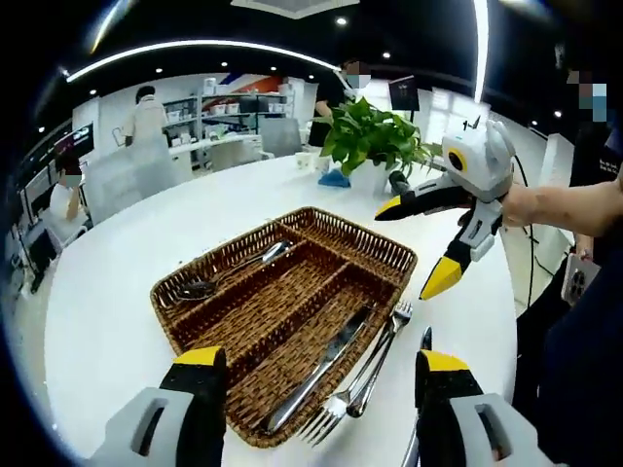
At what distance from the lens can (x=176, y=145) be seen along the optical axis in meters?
3.10

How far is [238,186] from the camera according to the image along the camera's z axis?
662 mm

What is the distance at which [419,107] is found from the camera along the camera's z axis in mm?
1274

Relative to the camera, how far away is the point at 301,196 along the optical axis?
61.0 centimetres

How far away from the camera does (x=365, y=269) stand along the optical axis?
28.7 cm

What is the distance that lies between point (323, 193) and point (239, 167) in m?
0.53

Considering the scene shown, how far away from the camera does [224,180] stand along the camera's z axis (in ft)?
2.37

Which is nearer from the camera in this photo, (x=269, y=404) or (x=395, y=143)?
(x=269, y=404)

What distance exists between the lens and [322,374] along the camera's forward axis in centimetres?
20.1

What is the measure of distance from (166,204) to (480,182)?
0.80 m

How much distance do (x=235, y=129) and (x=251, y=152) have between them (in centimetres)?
252.4

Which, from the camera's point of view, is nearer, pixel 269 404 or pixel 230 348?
pixel 269 404

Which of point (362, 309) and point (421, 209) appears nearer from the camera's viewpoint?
point (421, 209)

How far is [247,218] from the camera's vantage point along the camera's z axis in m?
0.47

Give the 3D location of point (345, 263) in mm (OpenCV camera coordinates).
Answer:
(31, 15, 302)

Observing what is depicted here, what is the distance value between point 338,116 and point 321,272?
477 mm

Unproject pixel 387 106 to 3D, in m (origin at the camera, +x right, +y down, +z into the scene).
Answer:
(1.547, -3.543, 3.853)

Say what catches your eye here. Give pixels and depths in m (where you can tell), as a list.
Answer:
- spoon [201,289]: 0.259 m
- white bench [127,292]
- knife [321,368]: 0.207 m
